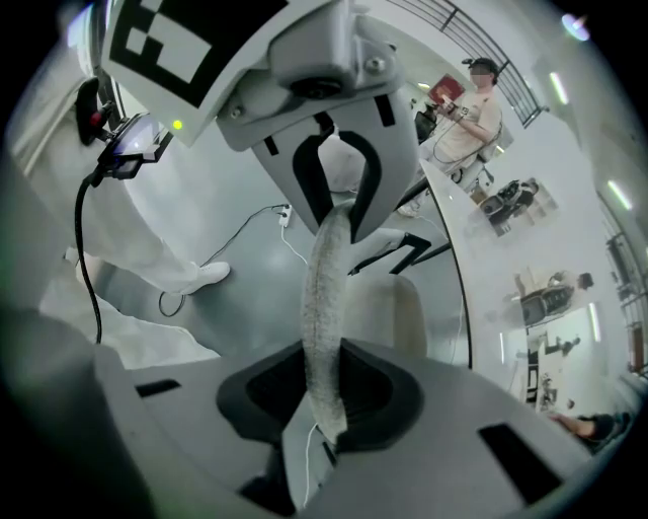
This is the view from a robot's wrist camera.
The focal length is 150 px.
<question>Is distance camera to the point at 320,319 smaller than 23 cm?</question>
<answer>yep</answer>
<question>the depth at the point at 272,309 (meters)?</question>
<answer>Looks like 0.786 m.</answer>
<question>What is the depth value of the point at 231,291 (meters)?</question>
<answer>I'd say 0.755 m.</answer>
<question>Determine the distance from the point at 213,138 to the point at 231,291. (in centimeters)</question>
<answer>Around 181.9 cm, point to point.</answer>
